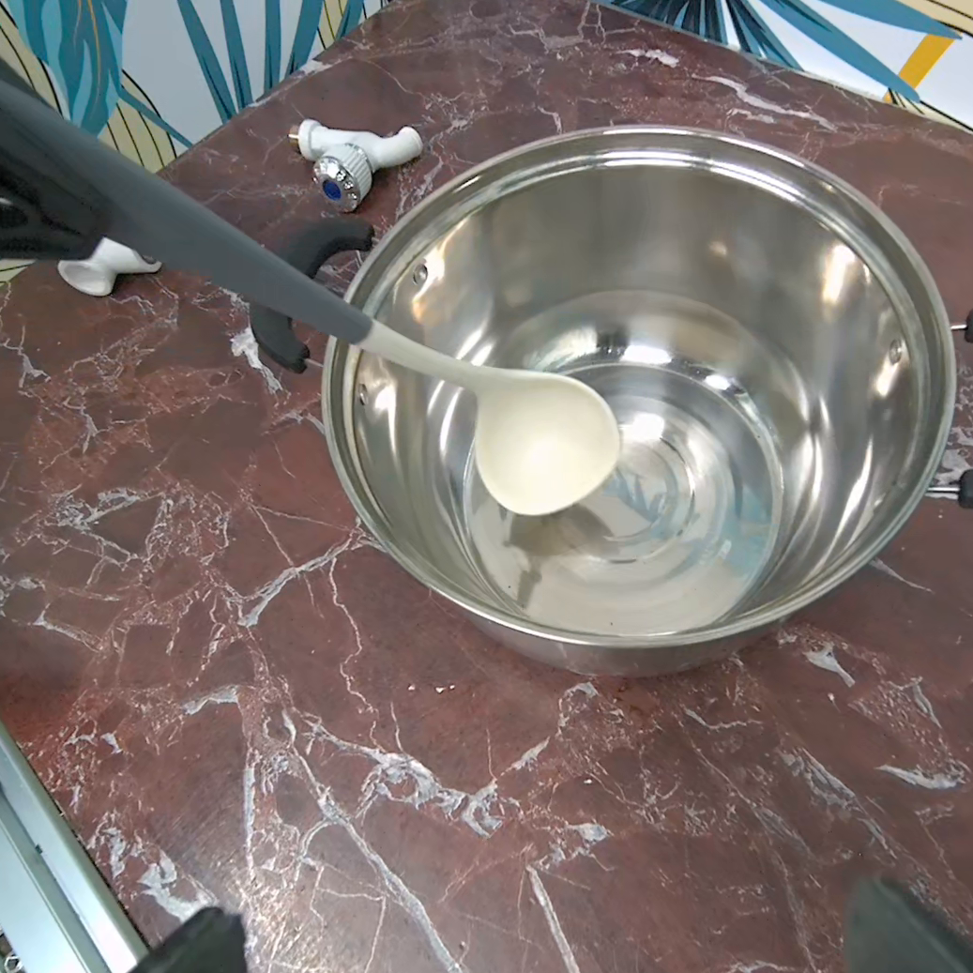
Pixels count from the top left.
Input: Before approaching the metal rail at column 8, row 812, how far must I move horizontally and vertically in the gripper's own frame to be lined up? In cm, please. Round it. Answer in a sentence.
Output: In the gripper frame, pointing the fingers straight at the metal rail at column 8, row 812 calls for a shift of 28 centimetres to the left and 17 centimetres down.
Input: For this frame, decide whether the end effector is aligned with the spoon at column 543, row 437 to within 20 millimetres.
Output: Yes
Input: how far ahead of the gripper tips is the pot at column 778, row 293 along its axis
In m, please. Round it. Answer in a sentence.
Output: Along the tool axis, the pot at column 778, row 293 sits beyond the tool tip by 0.28 metres.
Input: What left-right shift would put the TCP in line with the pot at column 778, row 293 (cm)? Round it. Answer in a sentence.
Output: In the left-right direction, the pot at column 778, row 293 is displaced from the claw by 12 centimetres to the right.
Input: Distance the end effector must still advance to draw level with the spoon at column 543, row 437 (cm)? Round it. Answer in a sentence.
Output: The approach depth from the fingertips to the spoon at column 543, row 437 is about 26 centimetres.
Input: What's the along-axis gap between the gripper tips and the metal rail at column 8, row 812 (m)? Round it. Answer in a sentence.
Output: In the pointing direction, the distance still to close between the jaws and the metal rail at column 8, row 812 is 0.17 metres.
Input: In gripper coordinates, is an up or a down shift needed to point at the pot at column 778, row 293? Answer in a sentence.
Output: In the gripper frame, pointing straight at the pot at column 778, row 293 requires the gripper to move up.
